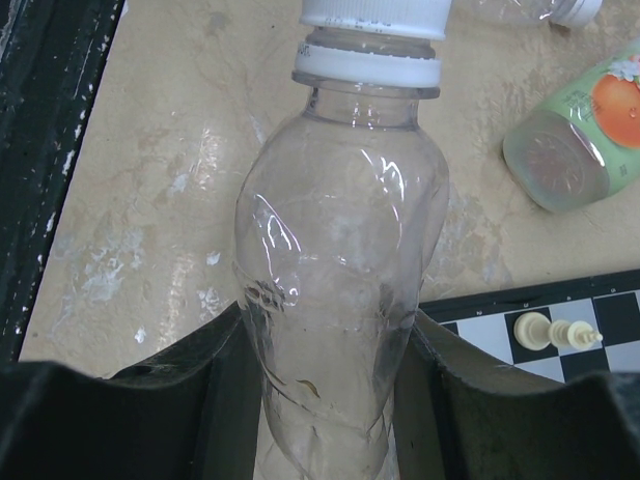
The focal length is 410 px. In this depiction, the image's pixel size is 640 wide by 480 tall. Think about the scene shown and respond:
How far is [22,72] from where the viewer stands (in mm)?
291

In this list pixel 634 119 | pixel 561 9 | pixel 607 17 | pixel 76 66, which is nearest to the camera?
pixel 634 119

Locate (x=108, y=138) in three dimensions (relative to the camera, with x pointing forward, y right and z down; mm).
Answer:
(294, -151, -73)

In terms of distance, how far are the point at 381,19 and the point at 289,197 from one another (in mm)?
38

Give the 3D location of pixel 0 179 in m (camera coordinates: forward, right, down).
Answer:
(0.277, -0.215, -0.040)

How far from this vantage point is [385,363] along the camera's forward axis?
0.088 m

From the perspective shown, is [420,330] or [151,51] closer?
[420,330]

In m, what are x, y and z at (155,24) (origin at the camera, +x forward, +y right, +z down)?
(0.311, -0.125, -0.163)

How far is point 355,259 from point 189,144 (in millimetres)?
250

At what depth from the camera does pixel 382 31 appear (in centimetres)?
7.4

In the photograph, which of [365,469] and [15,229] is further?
[15,229]

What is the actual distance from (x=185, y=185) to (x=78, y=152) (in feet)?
0.253

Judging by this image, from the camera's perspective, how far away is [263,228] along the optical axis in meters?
0.088

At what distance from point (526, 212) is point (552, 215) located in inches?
0.89

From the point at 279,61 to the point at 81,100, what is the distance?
0.146 m

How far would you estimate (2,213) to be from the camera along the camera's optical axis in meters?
0.274

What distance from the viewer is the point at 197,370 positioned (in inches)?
2.92

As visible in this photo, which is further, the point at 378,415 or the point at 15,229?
the point at 15,229

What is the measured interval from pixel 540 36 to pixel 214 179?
302 millimetres

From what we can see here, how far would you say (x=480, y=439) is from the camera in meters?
0.054

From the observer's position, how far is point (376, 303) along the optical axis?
8.4cm

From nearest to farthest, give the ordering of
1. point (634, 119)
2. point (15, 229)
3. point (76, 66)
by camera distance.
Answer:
point (634, 119) < point (15, 229) < point (76, 66)

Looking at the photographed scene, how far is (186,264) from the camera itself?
28.5cm
